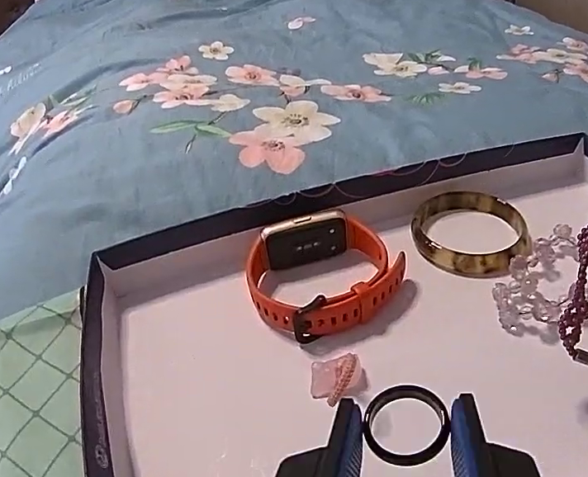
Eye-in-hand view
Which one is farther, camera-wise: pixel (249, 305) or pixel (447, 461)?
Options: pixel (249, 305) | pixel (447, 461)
pixel (249, 305)
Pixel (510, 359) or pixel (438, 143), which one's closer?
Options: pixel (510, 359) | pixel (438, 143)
pixel (510, 359)
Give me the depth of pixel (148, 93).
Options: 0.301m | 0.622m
0.622m
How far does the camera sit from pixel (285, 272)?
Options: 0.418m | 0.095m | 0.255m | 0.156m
0.255m
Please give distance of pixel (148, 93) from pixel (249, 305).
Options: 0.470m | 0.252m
0.470m
